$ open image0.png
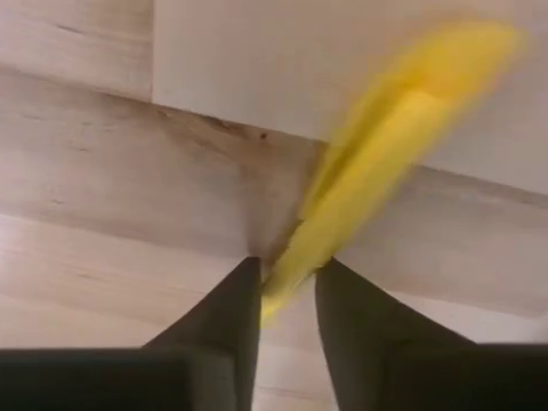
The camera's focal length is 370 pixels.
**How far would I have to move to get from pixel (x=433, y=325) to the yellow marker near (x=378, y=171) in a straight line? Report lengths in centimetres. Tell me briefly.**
About 3.4 cm.

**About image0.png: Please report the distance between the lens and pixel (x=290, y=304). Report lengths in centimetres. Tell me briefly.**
Close to 12.6 cm.

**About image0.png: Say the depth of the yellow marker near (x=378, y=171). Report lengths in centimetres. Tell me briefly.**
Estimated at 8.3 cm.

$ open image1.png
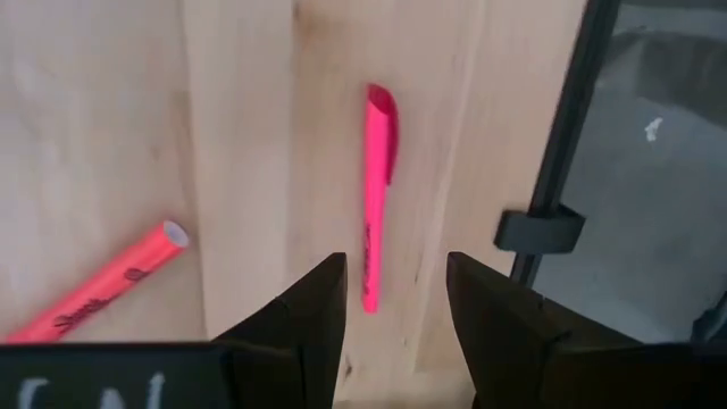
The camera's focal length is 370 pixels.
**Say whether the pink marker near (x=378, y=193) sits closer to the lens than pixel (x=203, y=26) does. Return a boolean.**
false

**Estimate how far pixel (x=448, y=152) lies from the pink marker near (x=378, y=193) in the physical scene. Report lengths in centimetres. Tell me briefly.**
I get 4.7 cm.

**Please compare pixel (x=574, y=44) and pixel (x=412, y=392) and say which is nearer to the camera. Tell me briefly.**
Pixel (x=574, y=44).

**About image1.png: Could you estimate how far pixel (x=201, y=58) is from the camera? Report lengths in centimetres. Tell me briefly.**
Roughly 16.5 cm from the viewpoint.

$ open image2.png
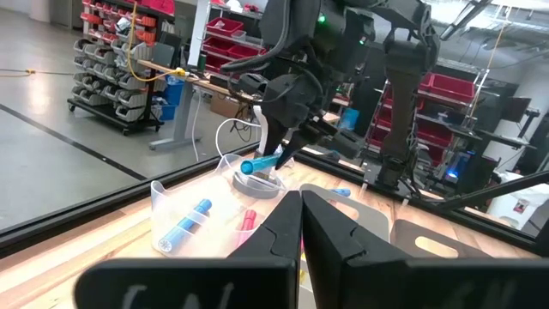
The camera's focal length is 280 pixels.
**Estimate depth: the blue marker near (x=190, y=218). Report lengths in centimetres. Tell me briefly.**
Estimated at 30.8 cm.

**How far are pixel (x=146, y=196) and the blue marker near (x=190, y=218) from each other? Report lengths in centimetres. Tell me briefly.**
I'd say 16.6 cm.

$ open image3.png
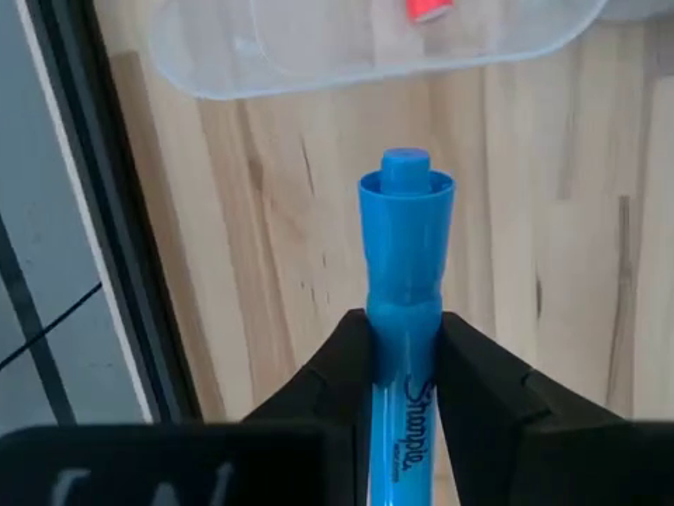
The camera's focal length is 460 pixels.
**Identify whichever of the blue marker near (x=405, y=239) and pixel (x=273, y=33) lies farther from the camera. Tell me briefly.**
That would be pixel (x=273, y=33).

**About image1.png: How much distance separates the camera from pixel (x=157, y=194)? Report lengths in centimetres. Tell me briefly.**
Roughly 18.5 cm from the viewpoint.

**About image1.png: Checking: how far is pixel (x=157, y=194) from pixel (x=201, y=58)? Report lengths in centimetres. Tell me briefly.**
I get 7.1 cm.

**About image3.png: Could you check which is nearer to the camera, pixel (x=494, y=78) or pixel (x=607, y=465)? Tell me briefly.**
Looks like pixel (x=607, y=465).

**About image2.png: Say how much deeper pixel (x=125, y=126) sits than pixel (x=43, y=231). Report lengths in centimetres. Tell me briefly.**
I'd say 259.5 cm.

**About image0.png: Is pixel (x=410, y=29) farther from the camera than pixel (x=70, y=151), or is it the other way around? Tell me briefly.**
pixel (x=70, y=151)

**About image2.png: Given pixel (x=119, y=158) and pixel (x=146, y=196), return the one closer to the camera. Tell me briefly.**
Pixel (x=146, y=196) is closer to the camera.

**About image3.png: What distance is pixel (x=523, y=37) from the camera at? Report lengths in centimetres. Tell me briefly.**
It's 19.3 cm away.

